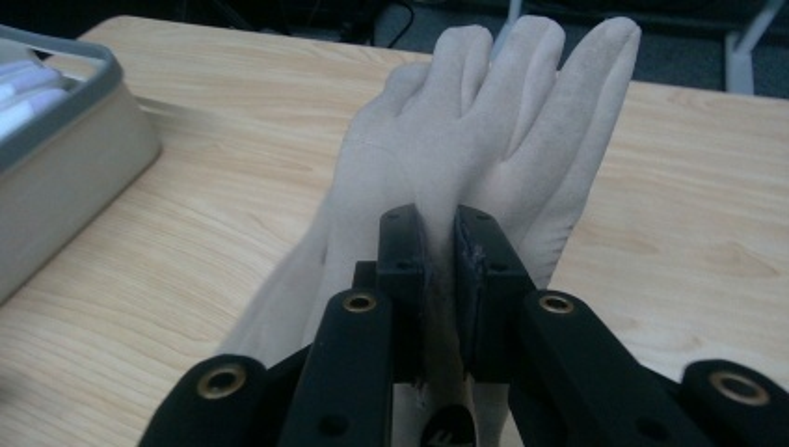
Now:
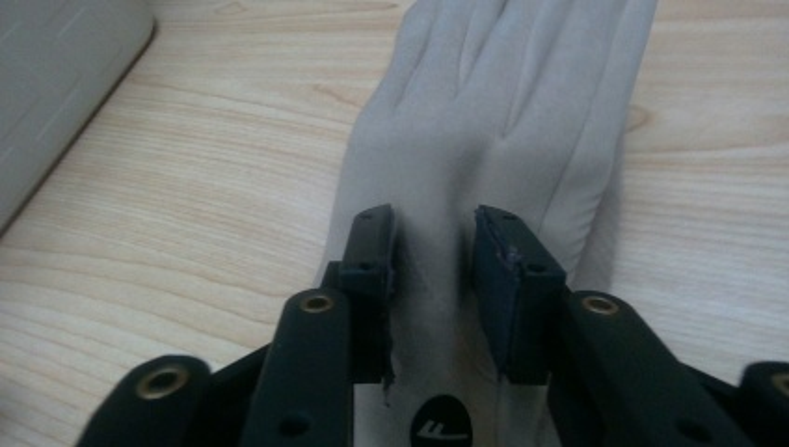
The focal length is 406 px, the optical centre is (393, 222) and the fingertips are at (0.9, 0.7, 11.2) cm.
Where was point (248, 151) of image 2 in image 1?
[200, 249]
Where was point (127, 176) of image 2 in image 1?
[121, 252]
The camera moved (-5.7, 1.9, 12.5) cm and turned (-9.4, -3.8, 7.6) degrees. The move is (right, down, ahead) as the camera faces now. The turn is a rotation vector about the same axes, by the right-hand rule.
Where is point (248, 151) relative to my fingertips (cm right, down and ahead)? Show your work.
Same point in image 1: (200, 249)
Lens distortion: small
With the camera's turn undone = (200, 249) rotated by (9.4, 3.8, -7.6) degrees = (233, 205)
Shift in y = 205 - 151 = 54 px
Pixels from centre = 205 - 222 = -17 px
Depth = (focal length * move down - pixels from centre * move ahead) / shift = (406 * 1.9 - (-17) * 12.5) / 54 = (771.4 - (-212.5)) / 54 = 983.9 / 54 = 18.2 cm
Right of the camera = (x - centre x) * depth / focal length = (248 - 393) * 18.2 / 406 = -6.5 cm
Down from the camera = (y - centre y) * depth / focal length = (151 - 222) * 18.2 / 406 = -3.2 cm
Offset = (right, down, depth) - fingertips = (-6.5, -3.2, 18.2) - (0.9, 0.7, 11.2) = (-7.4, -3.9, 7.0) cm
Between the fingers? no
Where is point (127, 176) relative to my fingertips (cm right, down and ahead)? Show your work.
Same point in image 1: (121, 252)
Lens distortion: small
With the camera's turn undone = (121, 252) rotated by (9.4, 3.8, -7.6) degrees = (161, 218)
Shift in y = 218 - 176 = 42 px
Pixels from centre = 218 - 222 = -4 px
Depth = (focal length * move down - pixels from centre * move ahead) / shift = (406 * 1.9 - (-4) * 12.5) / 42 = (771.4 - (-50)) / 42 = 821.4 / 42 = 19.6 cm
Right of the camera ~ -13.0 cm
Down from the camera ~ -2.3 cm
Offset = (right, down, depth) - fingertips = (-13.0, -2.3, 19.6) - (0.9, 0.7, 11.2) = (-13.9, -3.0, 8.4) cm
Between the fingers? no
